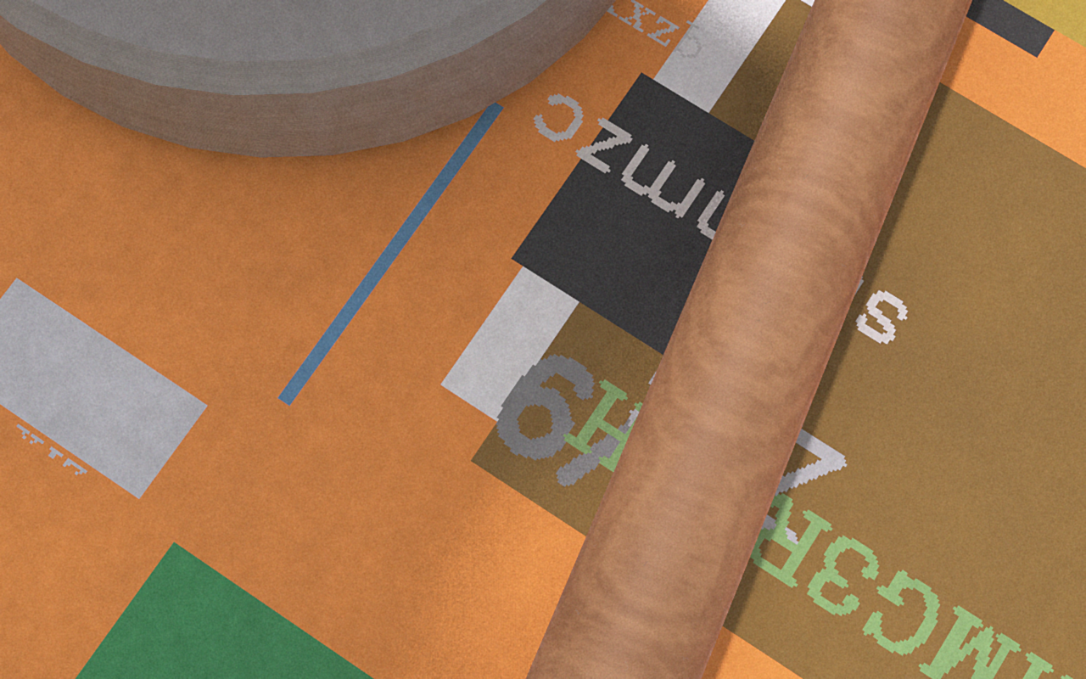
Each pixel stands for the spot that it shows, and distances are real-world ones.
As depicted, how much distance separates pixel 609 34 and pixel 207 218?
79 mm

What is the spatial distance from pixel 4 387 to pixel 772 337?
130 mm

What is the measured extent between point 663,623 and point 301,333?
8.3cm

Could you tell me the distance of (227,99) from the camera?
0.904 ft

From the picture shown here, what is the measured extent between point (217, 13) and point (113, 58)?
0.018 metres

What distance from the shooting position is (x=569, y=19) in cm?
29.3

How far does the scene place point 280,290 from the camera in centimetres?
29.7

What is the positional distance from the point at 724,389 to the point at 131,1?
0.112 meters

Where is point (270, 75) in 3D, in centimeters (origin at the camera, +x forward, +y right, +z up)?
(27.2, -4.3, 4.2)

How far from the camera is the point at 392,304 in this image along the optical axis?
0.297 m

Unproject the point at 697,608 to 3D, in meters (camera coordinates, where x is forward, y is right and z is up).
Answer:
(0.260, 0.023, -0.041)

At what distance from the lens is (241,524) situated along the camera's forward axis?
11.28 inches

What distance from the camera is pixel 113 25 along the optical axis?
27.2 centimetres

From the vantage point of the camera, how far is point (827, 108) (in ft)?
0.916

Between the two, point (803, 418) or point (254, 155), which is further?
point (254, 155)

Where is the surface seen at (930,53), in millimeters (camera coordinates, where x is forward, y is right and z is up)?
(286, 64, 47)

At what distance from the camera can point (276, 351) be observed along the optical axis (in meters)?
0.294

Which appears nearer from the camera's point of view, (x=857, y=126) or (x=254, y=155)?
(x=857, y=126)

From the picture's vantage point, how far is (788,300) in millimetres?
270

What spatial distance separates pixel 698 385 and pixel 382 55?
72 mm
